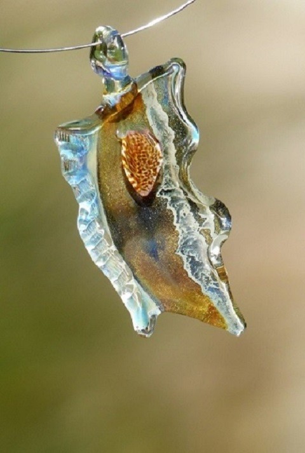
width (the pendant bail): 6 millimetres.
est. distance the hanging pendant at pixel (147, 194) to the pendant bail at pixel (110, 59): 24 millimetres.
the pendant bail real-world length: 11 millimetres.
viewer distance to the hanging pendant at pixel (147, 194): 171 millimetres.
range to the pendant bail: 161 millimetres.
